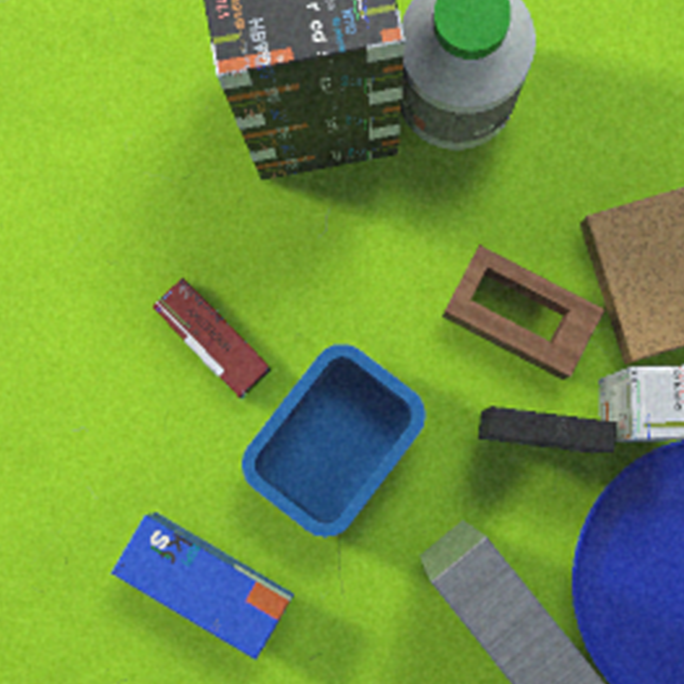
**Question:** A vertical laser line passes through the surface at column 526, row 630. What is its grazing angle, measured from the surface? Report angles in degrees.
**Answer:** 90

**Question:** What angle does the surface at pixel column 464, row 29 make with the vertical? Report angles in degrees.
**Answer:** 89

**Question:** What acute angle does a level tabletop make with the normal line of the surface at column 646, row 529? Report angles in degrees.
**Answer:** 90

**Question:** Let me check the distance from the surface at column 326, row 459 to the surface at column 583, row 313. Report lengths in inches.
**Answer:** 5

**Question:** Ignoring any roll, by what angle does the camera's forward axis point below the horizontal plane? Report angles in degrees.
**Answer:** 85

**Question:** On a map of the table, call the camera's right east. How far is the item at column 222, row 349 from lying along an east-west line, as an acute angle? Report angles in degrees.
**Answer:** 46

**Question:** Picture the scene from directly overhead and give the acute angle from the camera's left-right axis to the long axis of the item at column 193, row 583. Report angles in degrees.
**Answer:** 30

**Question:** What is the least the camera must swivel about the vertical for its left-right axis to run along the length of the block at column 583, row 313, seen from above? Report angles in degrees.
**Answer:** 28

